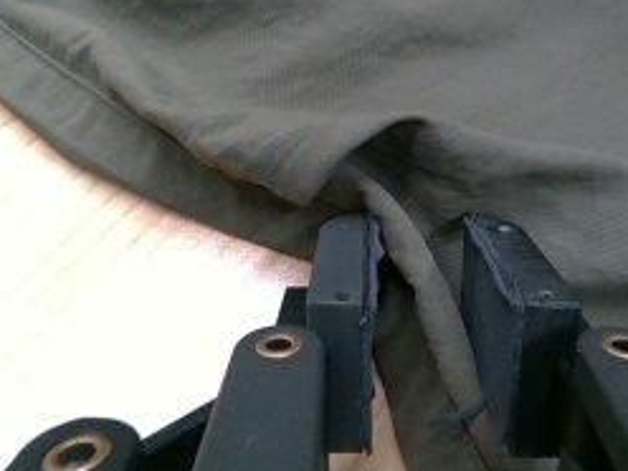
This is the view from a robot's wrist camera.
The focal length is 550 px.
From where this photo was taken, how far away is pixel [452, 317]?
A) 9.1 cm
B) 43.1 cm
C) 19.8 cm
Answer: A
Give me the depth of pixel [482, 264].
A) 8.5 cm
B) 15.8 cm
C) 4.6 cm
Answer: A
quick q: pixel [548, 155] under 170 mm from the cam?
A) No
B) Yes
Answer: B
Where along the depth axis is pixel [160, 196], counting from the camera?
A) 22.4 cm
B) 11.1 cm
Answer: B
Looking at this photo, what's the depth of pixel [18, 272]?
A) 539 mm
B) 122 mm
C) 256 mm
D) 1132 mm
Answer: B
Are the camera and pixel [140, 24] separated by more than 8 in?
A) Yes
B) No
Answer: B
